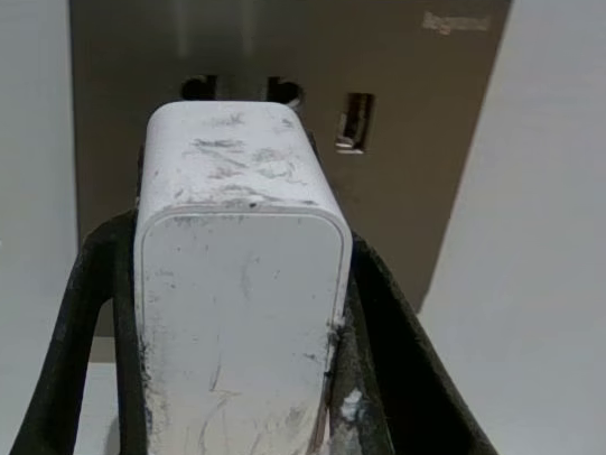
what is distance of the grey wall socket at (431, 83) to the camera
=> 16.3cm or so.
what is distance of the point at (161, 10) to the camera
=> 14.4cm or so.
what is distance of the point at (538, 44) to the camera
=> 17.1cm or so.
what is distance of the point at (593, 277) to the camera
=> 21.0cm or so.
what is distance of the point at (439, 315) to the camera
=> 21.0cm or so.
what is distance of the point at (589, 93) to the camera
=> 18.0cm or so.
